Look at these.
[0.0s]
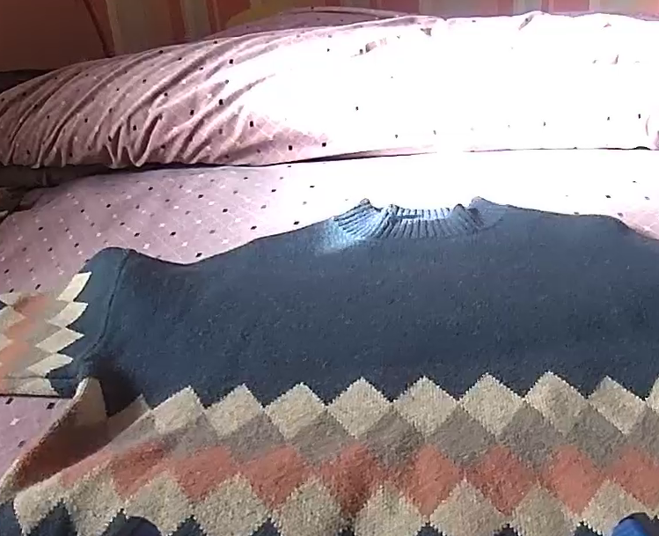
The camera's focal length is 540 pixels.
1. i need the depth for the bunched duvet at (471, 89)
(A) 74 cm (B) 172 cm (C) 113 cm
A
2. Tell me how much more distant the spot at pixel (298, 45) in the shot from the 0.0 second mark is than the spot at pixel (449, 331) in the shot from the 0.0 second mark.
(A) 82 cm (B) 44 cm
B
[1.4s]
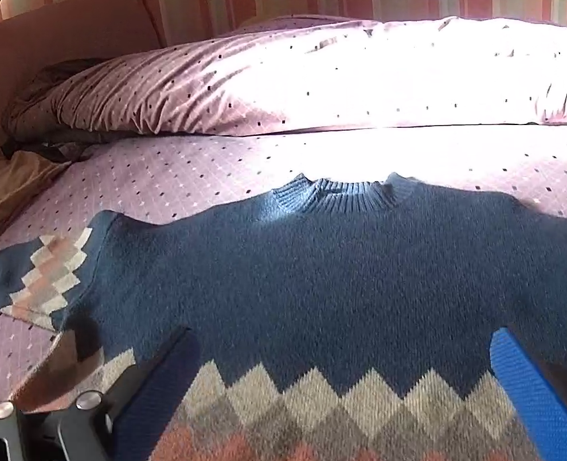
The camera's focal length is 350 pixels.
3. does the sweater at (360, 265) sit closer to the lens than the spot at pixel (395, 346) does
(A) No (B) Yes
A
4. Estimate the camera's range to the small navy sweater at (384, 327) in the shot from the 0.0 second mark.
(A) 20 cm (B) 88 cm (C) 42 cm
C
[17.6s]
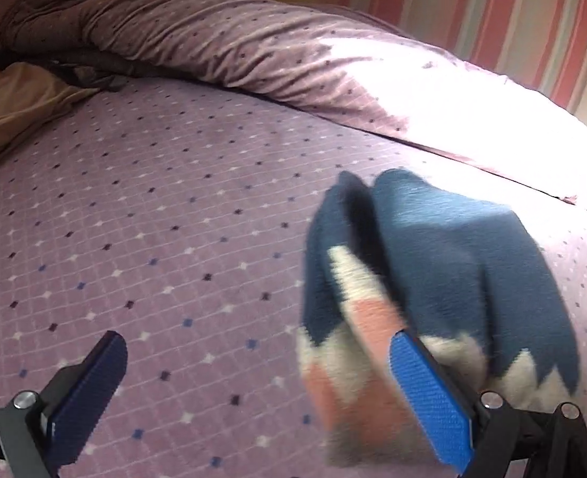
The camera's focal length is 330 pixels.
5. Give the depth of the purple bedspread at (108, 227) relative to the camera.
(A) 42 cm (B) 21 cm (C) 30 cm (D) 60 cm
C
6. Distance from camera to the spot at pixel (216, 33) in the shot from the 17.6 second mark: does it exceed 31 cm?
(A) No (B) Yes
B
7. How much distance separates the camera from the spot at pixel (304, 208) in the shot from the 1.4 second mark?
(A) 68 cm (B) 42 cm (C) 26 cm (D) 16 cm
B
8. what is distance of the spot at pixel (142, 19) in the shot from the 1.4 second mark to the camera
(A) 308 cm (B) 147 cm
B
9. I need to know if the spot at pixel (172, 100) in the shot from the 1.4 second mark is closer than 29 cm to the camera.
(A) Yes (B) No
B
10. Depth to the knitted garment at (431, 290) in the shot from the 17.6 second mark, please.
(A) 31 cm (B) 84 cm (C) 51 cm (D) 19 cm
D
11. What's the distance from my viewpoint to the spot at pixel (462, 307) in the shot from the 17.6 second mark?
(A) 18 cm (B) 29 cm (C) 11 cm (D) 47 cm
A
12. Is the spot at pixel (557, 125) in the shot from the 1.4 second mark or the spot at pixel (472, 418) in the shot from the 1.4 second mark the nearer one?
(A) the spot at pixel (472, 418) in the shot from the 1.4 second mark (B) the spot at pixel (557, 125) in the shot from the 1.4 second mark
A
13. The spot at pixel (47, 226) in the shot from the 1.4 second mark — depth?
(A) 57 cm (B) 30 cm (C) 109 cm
A
